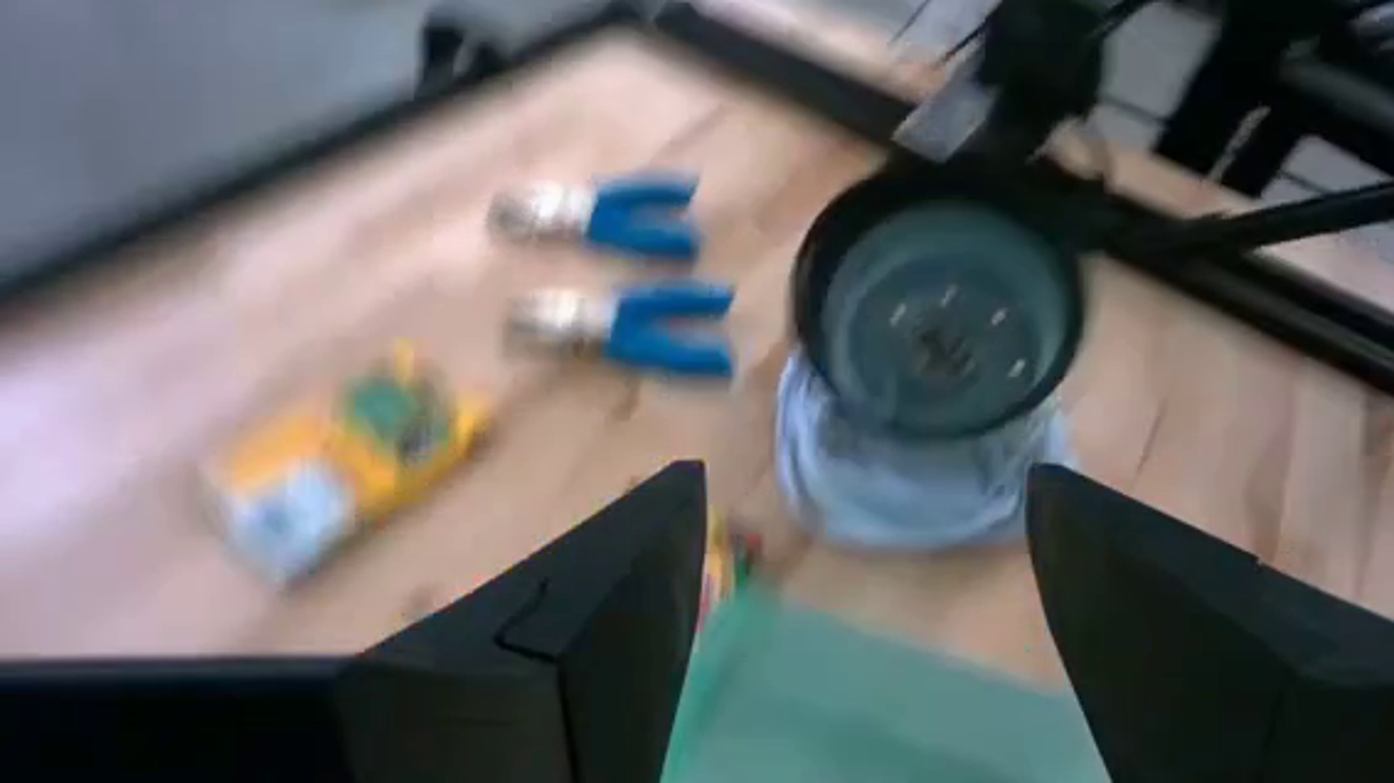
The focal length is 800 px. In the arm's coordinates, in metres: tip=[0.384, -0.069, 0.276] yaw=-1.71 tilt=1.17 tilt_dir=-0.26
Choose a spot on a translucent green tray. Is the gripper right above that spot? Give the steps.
Translucent green tray: at (823, 707)
Where the gripper would land: below the picture
Error right in the picture ~ 0.071 m
Error up in the picture ~ 0.080 m
Picture right, in the arm's axes = (cos(yaw), sin(yaw)) = (cos(-1.71), sin(-1.71)) = (-0.139, -0.990)
Picture up, in the arm's axes = (-sin(yaw), cos(yaw)) = (0.990, -0.139)
Move = error right * picture right + error up * picture up = 0.071 * (-0.139, -0.990) + 0.080 * (0.990, -0.139) = (0.069, -0.081) m
Goal = tip + move = (0.384, -0.069) + (0.069, -0.081) = (0.453, -0.150) m
Distance to move = sqrt(0.069**2 + (-0.081)**2) = 0.106 m
Lined up (within 0.02 m)? 0.106 >= 0.02, so no
